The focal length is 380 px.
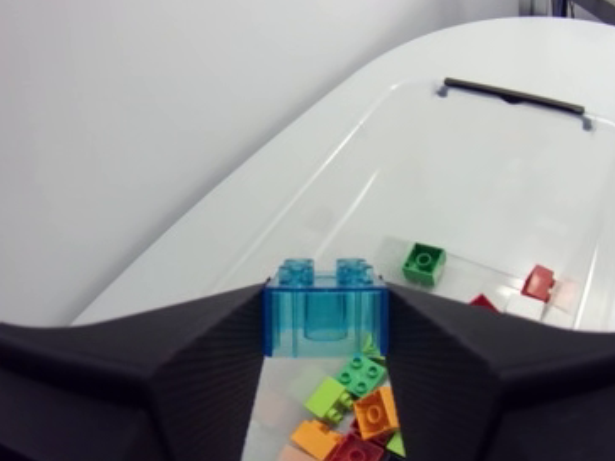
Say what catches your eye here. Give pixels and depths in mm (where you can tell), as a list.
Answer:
- blue brick (326, 316): 93 mm
- container (526, 183)

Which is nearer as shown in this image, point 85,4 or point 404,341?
point 404,341

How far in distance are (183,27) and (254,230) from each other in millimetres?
265

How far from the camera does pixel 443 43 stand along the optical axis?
2.094 feet

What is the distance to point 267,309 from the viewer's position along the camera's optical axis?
94 mm

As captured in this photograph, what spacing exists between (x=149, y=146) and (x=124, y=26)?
153 millimetres

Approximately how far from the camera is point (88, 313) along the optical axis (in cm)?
43.7

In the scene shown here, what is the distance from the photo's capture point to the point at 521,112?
220 millimetres

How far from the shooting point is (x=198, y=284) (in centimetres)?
42.6

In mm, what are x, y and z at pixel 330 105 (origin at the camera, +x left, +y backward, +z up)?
(-36, -589, 200)

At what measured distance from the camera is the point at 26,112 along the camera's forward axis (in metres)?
0.310

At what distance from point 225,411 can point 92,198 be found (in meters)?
0.429

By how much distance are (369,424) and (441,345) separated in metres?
0.227

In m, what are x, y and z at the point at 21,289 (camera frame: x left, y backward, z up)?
(0.356, -0.377, -0.084)

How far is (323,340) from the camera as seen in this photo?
9.4 centimetres

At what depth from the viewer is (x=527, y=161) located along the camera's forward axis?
0.804 feet

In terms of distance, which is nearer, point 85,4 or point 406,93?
point 406,93

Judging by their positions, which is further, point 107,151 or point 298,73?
point 298,73
